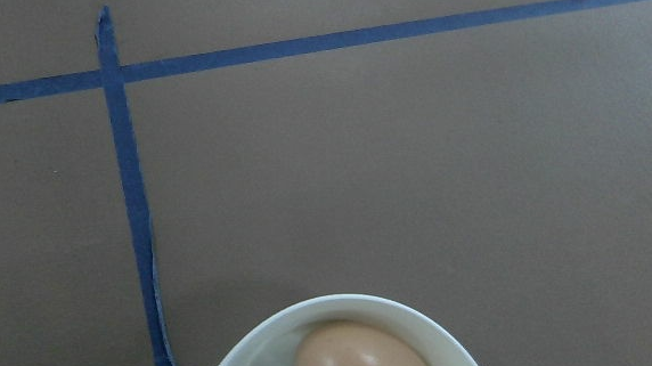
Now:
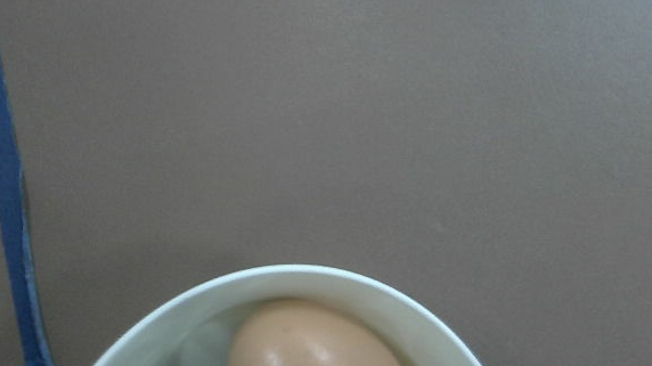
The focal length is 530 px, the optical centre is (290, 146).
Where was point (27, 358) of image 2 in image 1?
[156, 354]
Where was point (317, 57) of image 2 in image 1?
[361, 137]
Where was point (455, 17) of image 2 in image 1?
[463, 108]
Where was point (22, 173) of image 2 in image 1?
[150, 219]
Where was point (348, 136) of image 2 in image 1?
[383, 197]
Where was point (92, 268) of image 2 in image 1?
[201, 290]
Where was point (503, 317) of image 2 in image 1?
[498, 339]
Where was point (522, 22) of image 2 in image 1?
[515, 112]
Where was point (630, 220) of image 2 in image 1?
[596, 269]
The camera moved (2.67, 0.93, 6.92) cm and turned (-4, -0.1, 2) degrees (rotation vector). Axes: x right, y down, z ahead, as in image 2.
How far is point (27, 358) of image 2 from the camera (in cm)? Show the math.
Match in image 1: (156, 354)
Lens distortion: small
Without the rotation = (156, 354) rotated by (4, 0.1, -2) degrees = (167, 317)
Parallax in x = 167 − 27 = 140 px
Pixels from centre = 167 − 290 = -123 px
Depth = (focal length × move right − pixels from centre × move ahead) ÷ parallax = (530 × 2.67 − (-123) × 6.92) ÷ 140 = (1415.1 − (-851.16)) ÷ 140 = 2266.26 ÷ 140 = 16.2 cm
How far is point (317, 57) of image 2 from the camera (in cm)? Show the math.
Match in image 1: (361, 137)
Lens distortion: small
Without the rotation = (361, 137) rotated by (4, 0.1, -2) degrees = (361, 97)
Parallax in x = 361 − 317 = 44 px
Pixels from centre = 361 − 290 = 71 px
Depth = (focal length × move right − pixels from centre × move ahead) ÷ parallax = (530 × 2.67 − 71 × 6.92) ÷ 44 = (1415.1 − 491.32) ÷ 44 = 923.78 ÷ 44 = 21.0 cm
